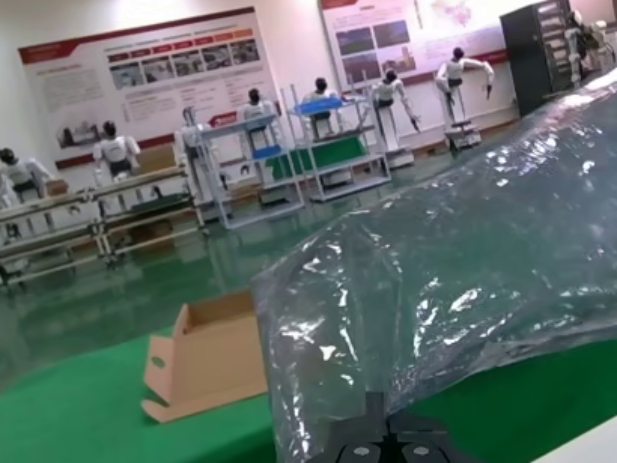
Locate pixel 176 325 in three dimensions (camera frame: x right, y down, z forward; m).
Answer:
(-0.241, 0.173, 1.134)

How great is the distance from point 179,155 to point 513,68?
516.2 cm

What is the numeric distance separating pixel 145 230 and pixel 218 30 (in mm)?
3098

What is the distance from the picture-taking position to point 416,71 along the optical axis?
28.717 ft

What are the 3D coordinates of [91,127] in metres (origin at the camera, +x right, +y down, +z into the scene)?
(-2.795, -1.361, 7.820)

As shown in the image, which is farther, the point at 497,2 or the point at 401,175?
the point at 497,2

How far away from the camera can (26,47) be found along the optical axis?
24.708 ft

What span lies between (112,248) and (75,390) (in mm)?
5972

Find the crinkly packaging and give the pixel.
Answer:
(562, 229)

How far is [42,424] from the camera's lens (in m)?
0.988

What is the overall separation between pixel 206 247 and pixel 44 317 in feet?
5.809

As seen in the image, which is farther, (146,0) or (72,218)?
(146,0)

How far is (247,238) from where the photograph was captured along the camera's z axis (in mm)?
6343

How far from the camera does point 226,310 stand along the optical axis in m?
1.248

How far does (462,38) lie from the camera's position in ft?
29.031

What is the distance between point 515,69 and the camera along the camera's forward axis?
861.1cm

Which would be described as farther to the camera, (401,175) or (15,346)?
(401,175)

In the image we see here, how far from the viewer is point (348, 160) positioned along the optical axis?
7.165 m
